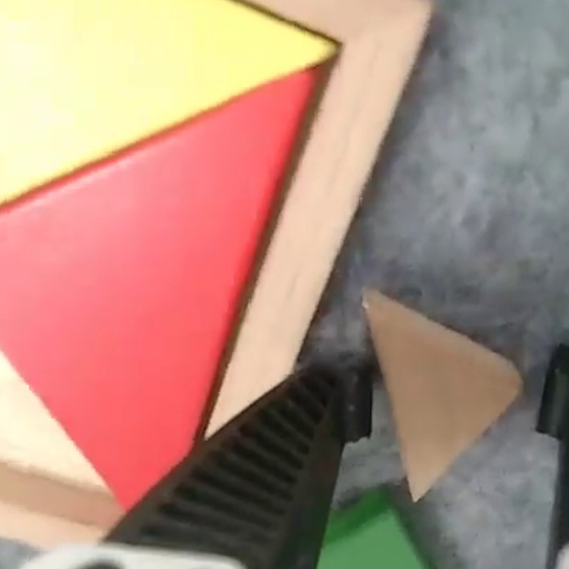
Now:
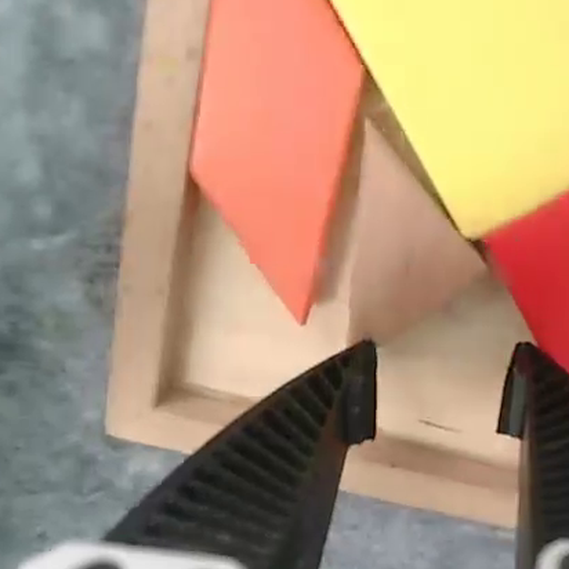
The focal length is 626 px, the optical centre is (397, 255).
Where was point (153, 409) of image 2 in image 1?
out of view
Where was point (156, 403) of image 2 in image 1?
out of view
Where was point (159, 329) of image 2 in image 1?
out of view
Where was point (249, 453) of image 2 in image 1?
on the gripper
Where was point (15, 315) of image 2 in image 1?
out of view
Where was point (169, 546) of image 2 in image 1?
on the gripper
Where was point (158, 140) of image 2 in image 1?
out of view
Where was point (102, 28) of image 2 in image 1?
out of view
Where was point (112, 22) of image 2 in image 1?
out of view
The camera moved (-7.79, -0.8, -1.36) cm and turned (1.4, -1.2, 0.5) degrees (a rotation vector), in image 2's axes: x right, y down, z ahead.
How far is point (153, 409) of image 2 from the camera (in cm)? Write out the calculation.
In image 1: out of view, so can't triangulate
Depth by eye ~ 13.1 cm
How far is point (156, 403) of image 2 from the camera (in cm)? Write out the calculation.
In image 1: out of view, so can't triangulate
Depth by eye ~ 13.1 cm
